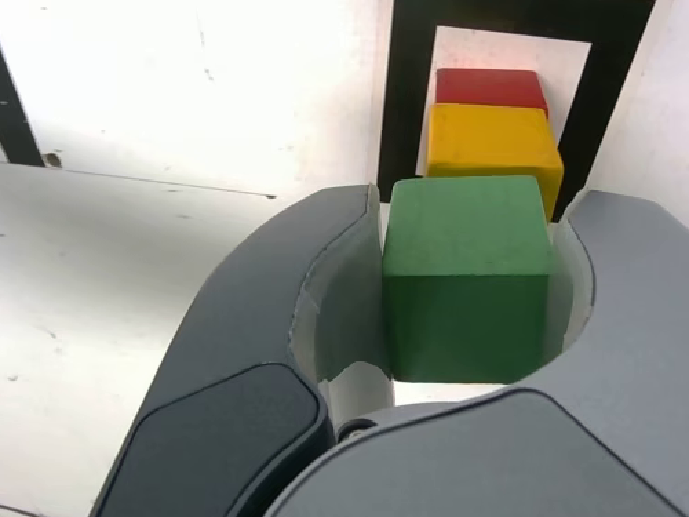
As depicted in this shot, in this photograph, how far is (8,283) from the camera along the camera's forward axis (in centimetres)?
34.6

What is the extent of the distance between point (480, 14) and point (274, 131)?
10.3cm

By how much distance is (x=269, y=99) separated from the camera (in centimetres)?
23.9

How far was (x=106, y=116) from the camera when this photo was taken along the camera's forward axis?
256 millimetres

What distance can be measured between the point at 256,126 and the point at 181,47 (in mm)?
45

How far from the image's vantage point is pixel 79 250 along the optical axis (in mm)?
319

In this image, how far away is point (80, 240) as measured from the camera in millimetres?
313

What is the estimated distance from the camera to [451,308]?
120 millimetres

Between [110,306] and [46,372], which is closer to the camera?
[110,306]

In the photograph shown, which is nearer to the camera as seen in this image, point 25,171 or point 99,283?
point 25,171

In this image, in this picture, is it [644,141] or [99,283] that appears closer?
[644,141]

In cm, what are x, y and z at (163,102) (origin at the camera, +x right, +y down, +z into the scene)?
(-8.2, -7.1, 24.7)

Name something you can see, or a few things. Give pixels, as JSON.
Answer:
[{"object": "green cube", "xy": [469, 241]}]

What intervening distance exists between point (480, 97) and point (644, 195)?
108 mm

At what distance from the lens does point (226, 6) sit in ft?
0.704

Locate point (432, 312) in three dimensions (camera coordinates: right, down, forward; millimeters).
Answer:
(20, 12, 122)

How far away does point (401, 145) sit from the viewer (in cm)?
24.5

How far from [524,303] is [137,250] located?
0.252 m
